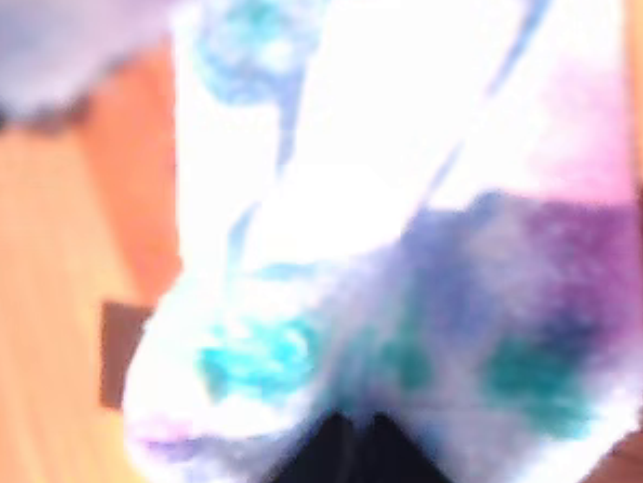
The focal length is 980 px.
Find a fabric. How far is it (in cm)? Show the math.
Location: (410, 211)
Endpoints: (178, 128), (628, 128)
Size in the image = 628 - 178 = 450 px
Real size: about 5.6 cm
Distance from the camera = focal length * real size / size in the image = 980 * 5.6 / 450 = 12.2 cm
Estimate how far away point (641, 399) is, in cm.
12.2
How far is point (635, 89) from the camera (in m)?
0.119
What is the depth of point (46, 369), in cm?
17.1
